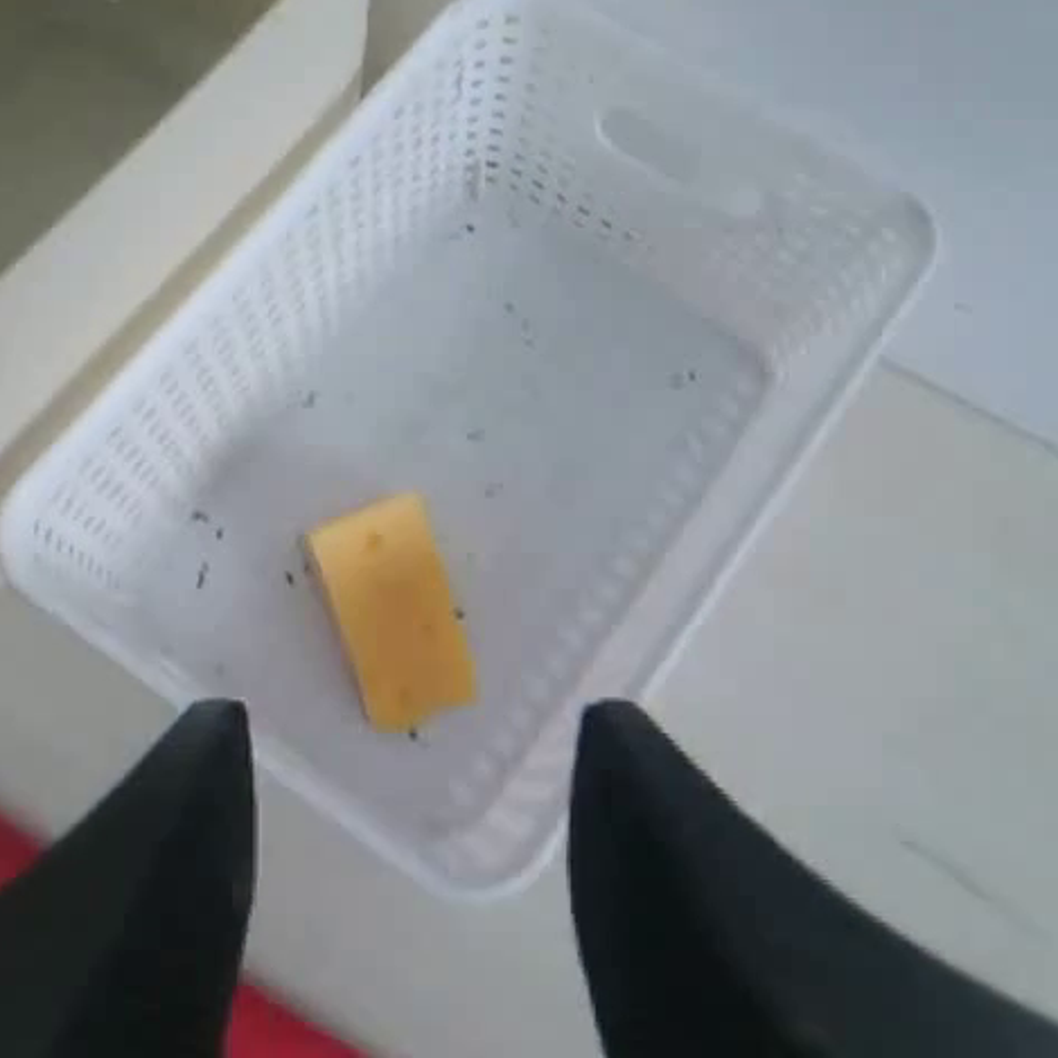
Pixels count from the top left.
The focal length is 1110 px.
Side to side, the width of the yellow cheese wedge is about 3.3 centimetres.
Of the yellow cheese wedge and the white basket, the one sitting further away is the white basket.
